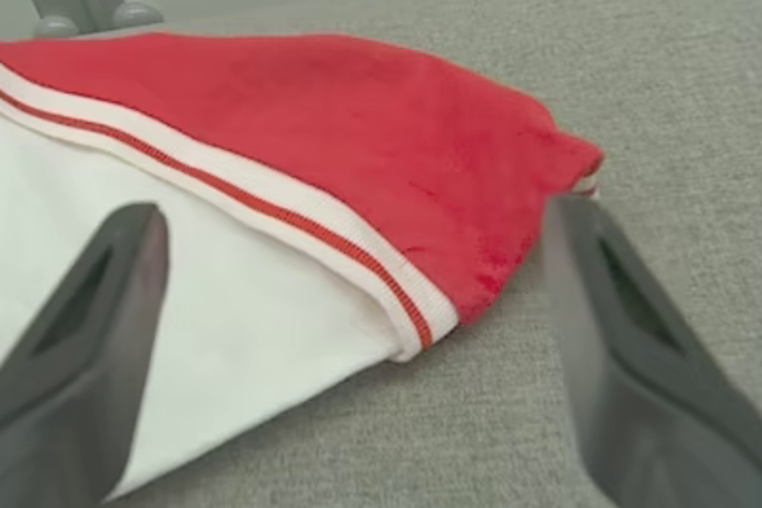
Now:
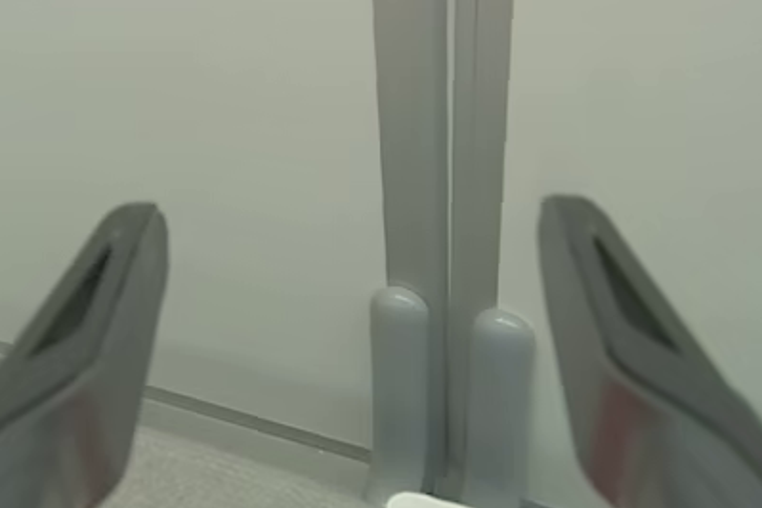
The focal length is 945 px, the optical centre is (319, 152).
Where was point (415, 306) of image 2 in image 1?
[67, 26]
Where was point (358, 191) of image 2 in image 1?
out of view
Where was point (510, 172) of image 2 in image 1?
out of view
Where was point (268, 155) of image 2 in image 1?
out of view
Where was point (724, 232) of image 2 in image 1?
out of view
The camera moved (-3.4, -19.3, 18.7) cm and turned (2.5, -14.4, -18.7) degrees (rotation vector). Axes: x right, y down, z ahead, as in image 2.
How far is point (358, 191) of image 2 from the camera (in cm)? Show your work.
In image 1: out of view, so can't triangulate
Depth by eye ≈ 56.0 cm
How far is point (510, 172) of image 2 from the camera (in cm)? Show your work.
In image 1: out of view, so can't triangulate
Depth by eye ≈ 50.9 cm
